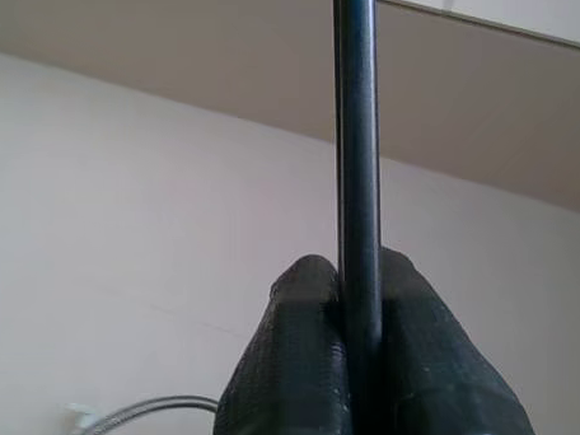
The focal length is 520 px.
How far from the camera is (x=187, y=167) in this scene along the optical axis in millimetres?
921

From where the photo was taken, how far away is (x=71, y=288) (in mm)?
850

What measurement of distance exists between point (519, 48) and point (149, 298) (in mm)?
647

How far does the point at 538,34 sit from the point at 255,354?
0.64 m

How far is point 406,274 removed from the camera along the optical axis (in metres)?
0.08

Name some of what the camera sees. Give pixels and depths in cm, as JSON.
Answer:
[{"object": "thin black rod", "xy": [356, 113], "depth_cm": 7.0}]

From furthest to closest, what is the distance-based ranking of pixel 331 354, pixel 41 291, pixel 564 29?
pixel 41 291
pixel 564 29
pixel 331 354

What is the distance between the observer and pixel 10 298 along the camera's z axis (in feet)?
2.77

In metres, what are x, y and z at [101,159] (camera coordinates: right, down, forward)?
(-0.340, -0.104, 0.929)

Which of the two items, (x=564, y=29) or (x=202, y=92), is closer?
(x=564, y=29)

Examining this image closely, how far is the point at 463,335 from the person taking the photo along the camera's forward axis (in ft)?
0.21

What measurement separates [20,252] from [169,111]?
35.8cm

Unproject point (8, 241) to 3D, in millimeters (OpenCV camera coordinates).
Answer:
(-482, 40, 879)

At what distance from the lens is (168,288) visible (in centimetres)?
84.6

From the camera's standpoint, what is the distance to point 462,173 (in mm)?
886

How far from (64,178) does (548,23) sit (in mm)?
787

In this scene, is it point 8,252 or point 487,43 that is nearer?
point 487,43

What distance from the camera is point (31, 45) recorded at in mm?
904
